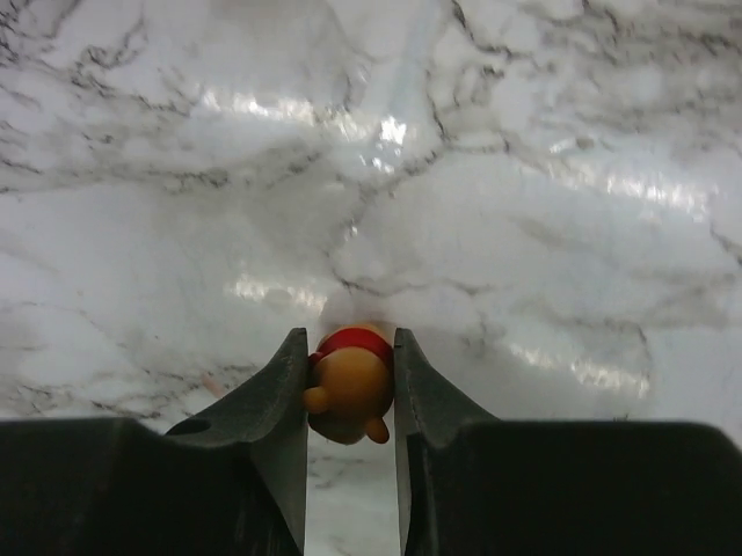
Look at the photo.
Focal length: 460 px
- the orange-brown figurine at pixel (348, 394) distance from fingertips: 1.3 in
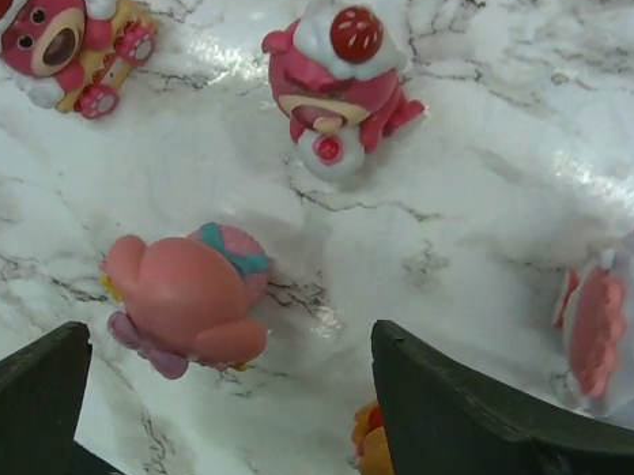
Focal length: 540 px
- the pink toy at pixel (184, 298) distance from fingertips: 0.8 in
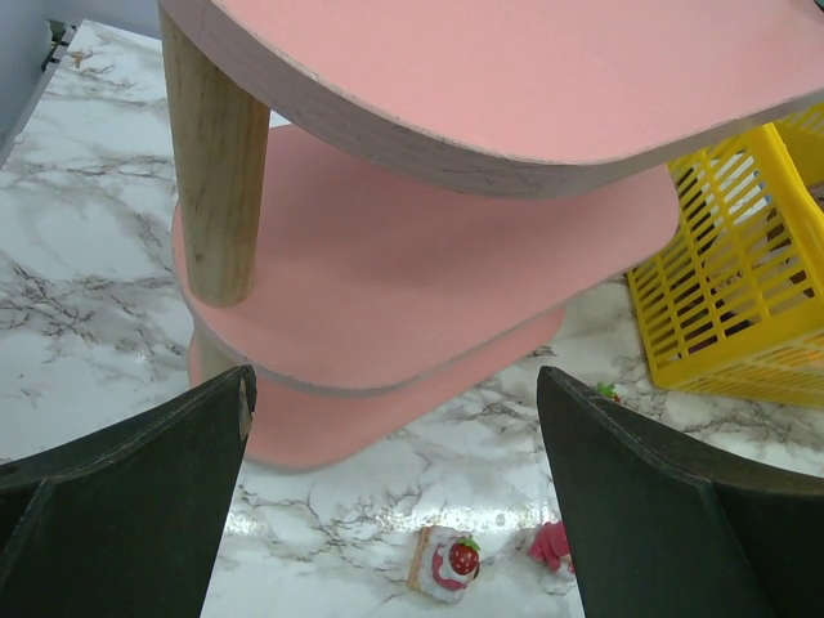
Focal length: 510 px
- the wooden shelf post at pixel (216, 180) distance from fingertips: 3.7 in
